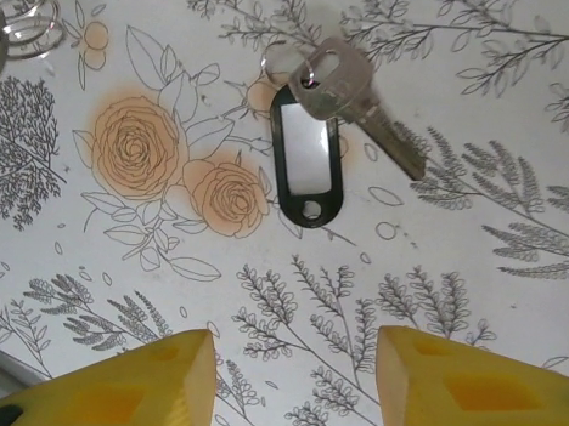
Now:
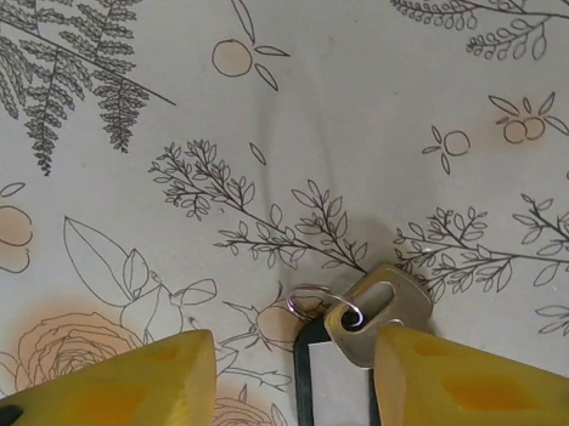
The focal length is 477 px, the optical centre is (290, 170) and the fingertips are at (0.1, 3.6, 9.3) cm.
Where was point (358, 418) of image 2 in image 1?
[321, 175]
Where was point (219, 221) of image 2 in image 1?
[221, 18]
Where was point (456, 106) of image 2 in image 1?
out of view
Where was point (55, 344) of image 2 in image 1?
[117, 122]
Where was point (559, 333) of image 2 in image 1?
[479, 93]
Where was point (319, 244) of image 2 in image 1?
[287, 29]
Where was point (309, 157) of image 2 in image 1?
out of view
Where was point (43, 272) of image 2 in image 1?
[112, 68]
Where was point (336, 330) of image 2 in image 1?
[297, 90]
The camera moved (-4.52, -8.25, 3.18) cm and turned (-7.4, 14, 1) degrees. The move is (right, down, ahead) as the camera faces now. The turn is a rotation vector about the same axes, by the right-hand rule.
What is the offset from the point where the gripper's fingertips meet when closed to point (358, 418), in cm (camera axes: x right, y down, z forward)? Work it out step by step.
Match in image 1: (321, 175)
Lens distortion: small
Corrected for the turn = (321, 175) rotated by (7.4, -14, -1) degrees = (203, 113)
Parallax in y = 113 - 418 = -305 px
Pixels from centre = 113 - 170 = -57 px
Depth = (focal length * move down - pixels from centre * move ahead) / parallax = (477 * (-8.25) - (-57) * 3.18) / (-305) = (-3935.25 - (-181.26)) / (-305) = -3753.99 / (-305) = 12.3 cm
Right of the camera = (x - centre x) * depth / focal length = (358 - 290) * 12.3 / 477 = 1.8 cm
Down from the camera = (y - centre y) * depth / focal length = (418 - 170) * 12.3 / 477 = 6.4 cm
From the fingertips = (right, down, depth) - fingertips = (1.8, 6.4, 12.3) - (0.1, 3.6, 9.3) = (1.7, 2.8, 3.0) cm
Between the fingers? no
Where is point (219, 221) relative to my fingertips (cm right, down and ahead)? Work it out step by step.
Match in image 1: (221, 18)
Lens distortion: small
Corrected for the turn = (221, 18) rotated by (7.4, -14, -1) degrees = (84, -65)
Parallax in y = -65 - 221 = -286 px
Pixels from centre = -65 - 170 = -235 px
Depth = (focal length * move down - pixels from centre * move ahead) / parallax = (477 * (-8.25) - (-235) * 3.18) / (-286) = (-3935.25 - (-747.3)) / (-286) = -3187.95 / (-286) = 11.1 cm
Right of the camera = (x - centre x) * depth / focal length = (219 - 290) * 11.1 / 477 = -1.7 cm
Down from the camera = (y - centre y) * depth / focal length = (221 - 170) * 11.1 / 477 = 1.2 cm
From the fingertips = (right, down, depth) - fingertips = (-1.7, 1.2, 11.1) - (0.1, 3.6, 9.3) = (-1.8, -2.4, 1.8) cm
Between the fingers? no
